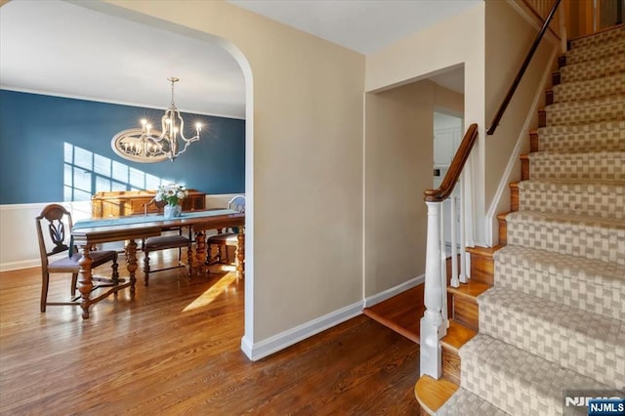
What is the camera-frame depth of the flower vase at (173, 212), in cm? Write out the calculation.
Opposite edges: (163, 211), (181, 211)
Physical size across the view: about 23.0 cm
Size in the image = 181 - 163 = 18 px
Focal length: about 290 px
Depth = focal length * physical size / size in the image = 290 * 23.0 / 18 = 370.6 cm
